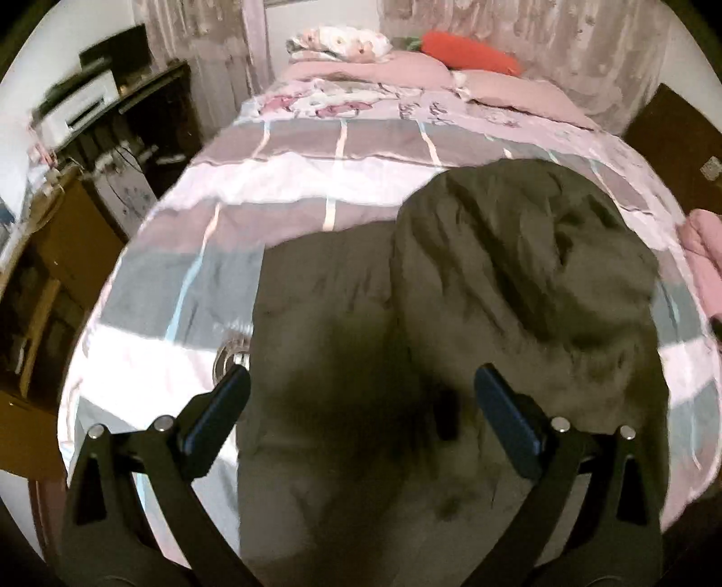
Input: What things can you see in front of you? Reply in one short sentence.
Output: A bed with a striped sheet, pink pillows, a large dark cloth, curtains and some wooden furniture with a printer-like machine on it.
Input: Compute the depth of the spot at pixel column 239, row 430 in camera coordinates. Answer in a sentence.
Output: The camera is 24 cm from the spot at pixel column 239, row 430.
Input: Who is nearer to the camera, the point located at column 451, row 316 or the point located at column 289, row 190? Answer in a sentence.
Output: The point located at column 451, row 316 is nearer the lens.
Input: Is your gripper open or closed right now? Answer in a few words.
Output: It's open.
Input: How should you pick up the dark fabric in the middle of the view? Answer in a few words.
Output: Pinch a raised fold and lift gently.
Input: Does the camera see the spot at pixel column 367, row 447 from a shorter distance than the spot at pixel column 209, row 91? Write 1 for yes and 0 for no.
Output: 1
